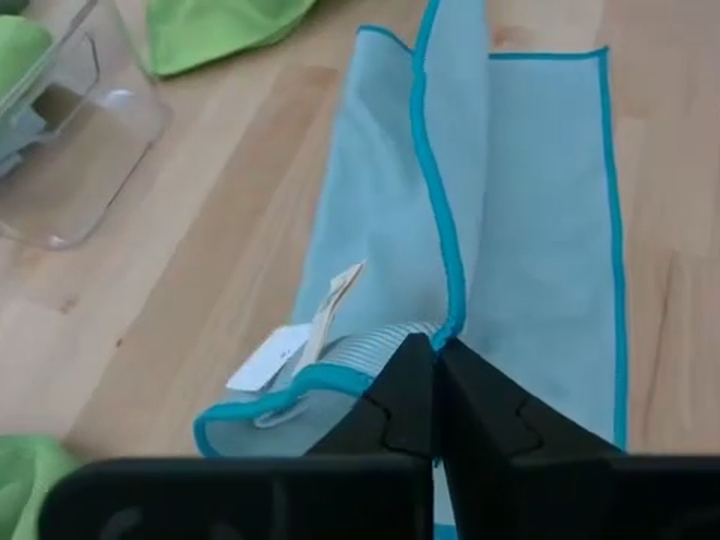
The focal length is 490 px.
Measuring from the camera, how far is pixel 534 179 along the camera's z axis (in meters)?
0.32

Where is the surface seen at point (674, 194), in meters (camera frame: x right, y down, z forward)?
(0.202, -0.049, 0.299)

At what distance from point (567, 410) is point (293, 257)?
0.621 ft

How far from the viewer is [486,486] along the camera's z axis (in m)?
0.07

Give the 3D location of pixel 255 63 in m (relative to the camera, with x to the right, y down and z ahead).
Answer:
(-0.087, -0.173, 0.413)

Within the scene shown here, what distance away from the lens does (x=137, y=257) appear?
1.124ft

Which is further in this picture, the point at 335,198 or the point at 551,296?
the point at 335,198

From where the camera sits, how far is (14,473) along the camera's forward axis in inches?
10.54

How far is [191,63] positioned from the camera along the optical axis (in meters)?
0.41

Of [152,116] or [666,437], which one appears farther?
[152,116]

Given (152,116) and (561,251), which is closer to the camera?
(561,251)

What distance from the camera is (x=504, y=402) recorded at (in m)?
0.07

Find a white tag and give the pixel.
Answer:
(297, 344)

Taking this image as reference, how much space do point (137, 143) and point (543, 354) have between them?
339 millimetres

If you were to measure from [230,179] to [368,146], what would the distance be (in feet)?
0.34

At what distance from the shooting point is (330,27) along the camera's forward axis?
0.42 m

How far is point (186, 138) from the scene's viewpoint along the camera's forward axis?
386mm

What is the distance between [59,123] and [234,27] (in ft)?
0.55
